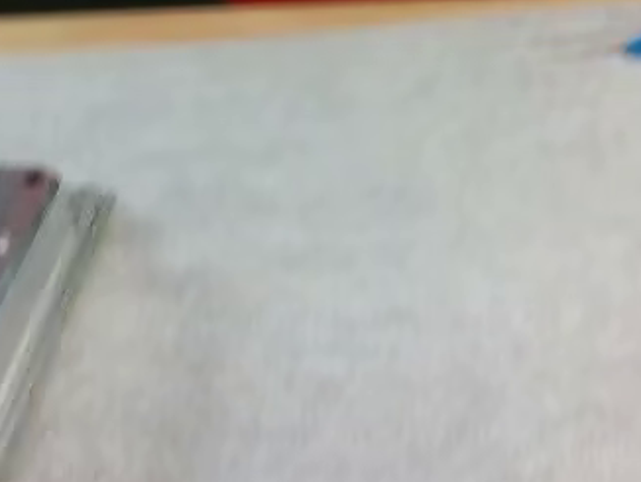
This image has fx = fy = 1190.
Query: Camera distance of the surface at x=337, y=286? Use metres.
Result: 0.547 m or so.
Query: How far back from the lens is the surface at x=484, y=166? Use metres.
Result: The surface at x=484, y=166 sits about 0.609 m away.
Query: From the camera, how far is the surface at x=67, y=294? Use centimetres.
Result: It's about 54.6 cm away.
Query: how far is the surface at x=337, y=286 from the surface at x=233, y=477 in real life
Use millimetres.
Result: About 115 mm.
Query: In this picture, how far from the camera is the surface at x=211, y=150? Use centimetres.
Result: Roughly 64.1 cm from the viewpoint.
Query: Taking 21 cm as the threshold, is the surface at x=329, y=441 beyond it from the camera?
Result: Yes
